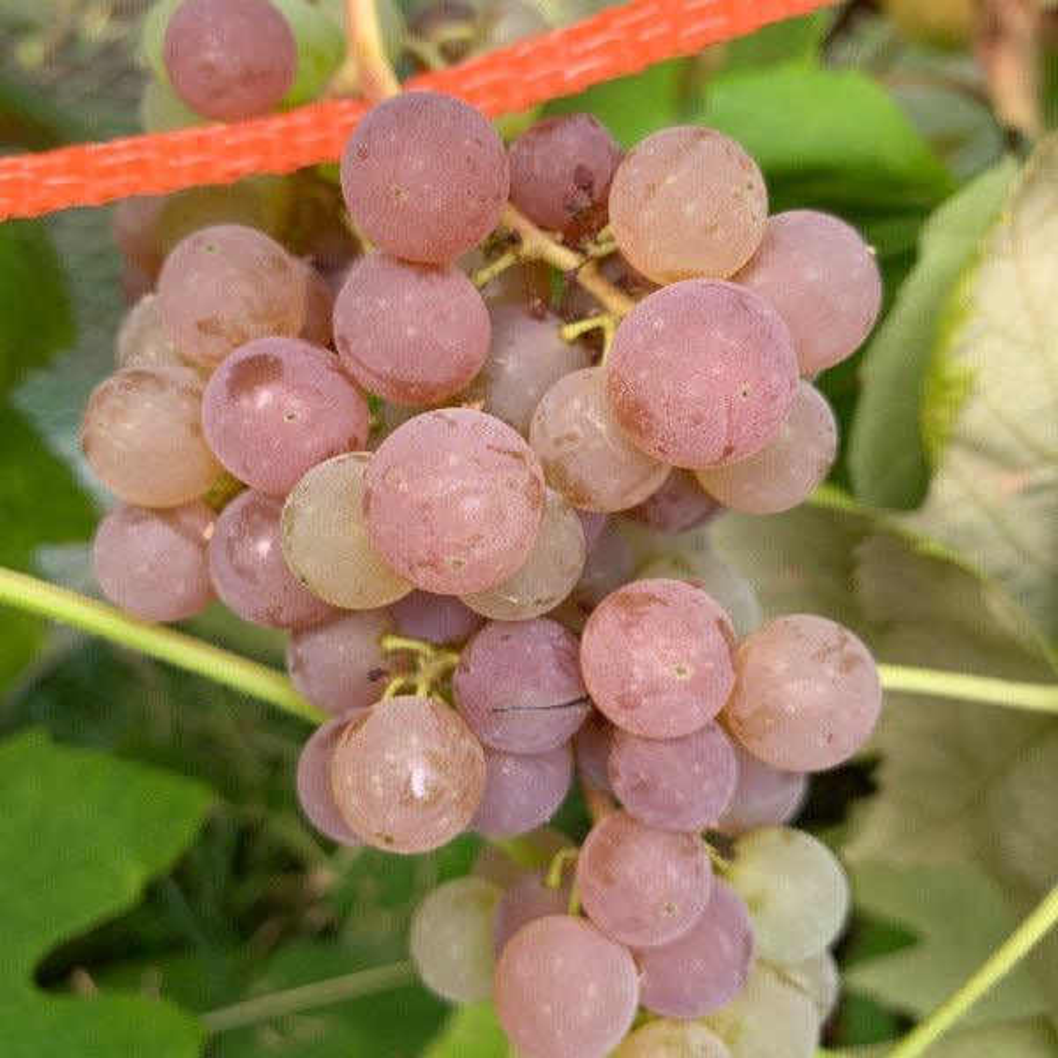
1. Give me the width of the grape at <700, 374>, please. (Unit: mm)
19
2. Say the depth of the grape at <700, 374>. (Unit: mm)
185
